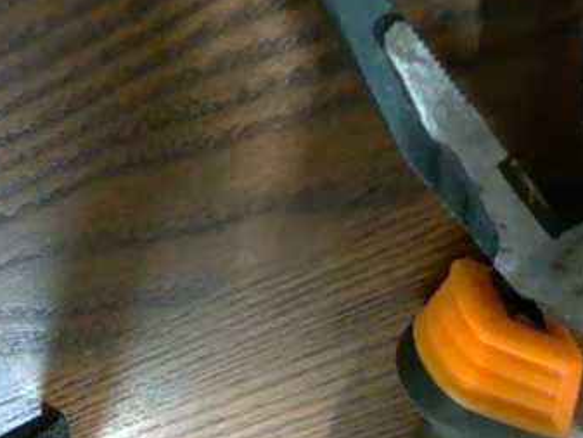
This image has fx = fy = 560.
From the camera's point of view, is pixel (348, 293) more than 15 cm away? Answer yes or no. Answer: No
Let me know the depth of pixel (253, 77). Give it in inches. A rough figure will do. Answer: 3
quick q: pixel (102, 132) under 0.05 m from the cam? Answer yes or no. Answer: No
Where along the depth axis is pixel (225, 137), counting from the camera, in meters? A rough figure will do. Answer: 0.07
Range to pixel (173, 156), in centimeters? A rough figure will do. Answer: 7
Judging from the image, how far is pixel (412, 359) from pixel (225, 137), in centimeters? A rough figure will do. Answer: 4
